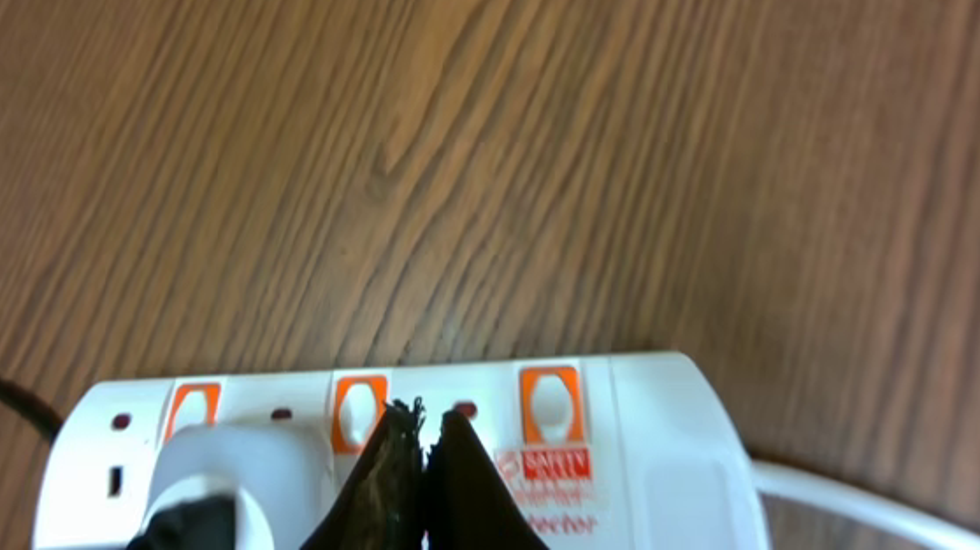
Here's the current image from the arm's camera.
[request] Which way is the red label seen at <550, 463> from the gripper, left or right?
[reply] Right.
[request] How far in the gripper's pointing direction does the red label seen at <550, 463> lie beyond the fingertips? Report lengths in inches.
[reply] 1.5 inches.
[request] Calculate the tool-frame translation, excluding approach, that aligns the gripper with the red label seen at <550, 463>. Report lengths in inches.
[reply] Right: 1.2 inches, then down: 1.8 inches.
